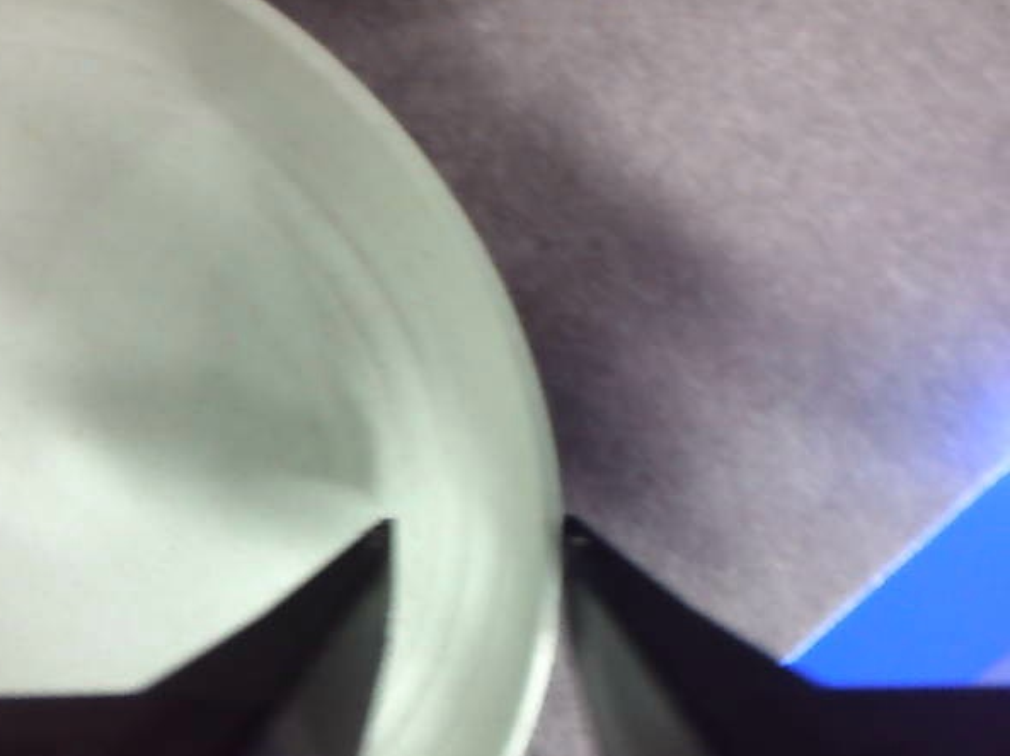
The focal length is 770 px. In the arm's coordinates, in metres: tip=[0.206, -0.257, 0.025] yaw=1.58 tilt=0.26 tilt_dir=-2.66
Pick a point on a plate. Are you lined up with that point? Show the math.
Plate: pixel (177, 319)
Spot straight below the gripper: (480, 535)
Offset right in the picture ~ -0.059 m
Offset up in the picture ~ 0.039 m
Picture right, in the arm's axes = (cos(yaw), sin(yaw)) = (cos(1.58), sin(1.58)) = (-0.009, 1.000)
Picture up, in the arm's axes = (-sin(yaw), cos(yaw)) = (-1.000, -0.009)
Move = offset right * picture right + offset up * picture up = -0.059 * (-0.009, 1.000) + 0.039 * (-1.000, -0.009) = (-0.038, -0.059) m
New position = tip + move = (0.206, -0.257) + (-0.038, -0.059) = (0.168, -0.316) m
Distance to move = sqrt((-0.038)**2 + (-0.059)**2) = 0.070 m
Lined up (within 0.02 m)? 0.070 >= 0.02, so no
